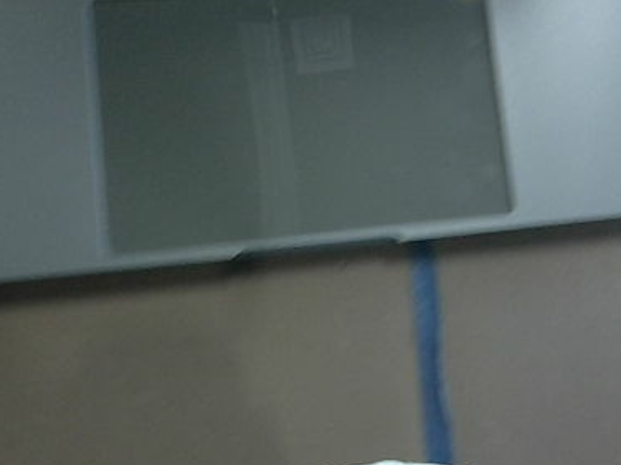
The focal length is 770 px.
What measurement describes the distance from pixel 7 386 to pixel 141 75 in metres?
0.11

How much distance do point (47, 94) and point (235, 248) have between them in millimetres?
79

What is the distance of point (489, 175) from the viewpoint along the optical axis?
268 millimetres

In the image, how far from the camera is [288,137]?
264 mm

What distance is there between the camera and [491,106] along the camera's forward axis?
27.3 cm

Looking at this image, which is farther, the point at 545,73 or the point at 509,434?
the point at 545,73

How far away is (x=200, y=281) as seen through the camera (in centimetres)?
25.5

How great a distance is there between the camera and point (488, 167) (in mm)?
269

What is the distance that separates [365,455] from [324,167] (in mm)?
98

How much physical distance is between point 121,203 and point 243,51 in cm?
6.7

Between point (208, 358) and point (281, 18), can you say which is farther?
point (281, 18)

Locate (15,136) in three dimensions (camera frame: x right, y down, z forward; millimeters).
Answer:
(-95, -31, 256)

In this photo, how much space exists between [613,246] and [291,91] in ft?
0.41

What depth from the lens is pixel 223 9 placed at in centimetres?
27.1

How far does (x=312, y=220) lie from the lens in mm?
260

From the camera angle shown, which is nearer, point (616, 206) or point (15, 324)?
point (15, 324)

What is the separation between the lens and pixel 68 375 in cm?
24.6

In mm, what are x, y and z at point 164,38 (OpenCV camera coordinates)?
(-49, -65, 267)

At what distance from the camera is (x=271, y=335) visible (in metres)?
0.25

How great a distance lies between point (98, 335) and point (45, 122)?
0.236 feet

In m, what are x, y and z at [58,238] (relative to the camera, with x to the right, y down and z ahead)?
(-0.081, 0.002, 0.251)
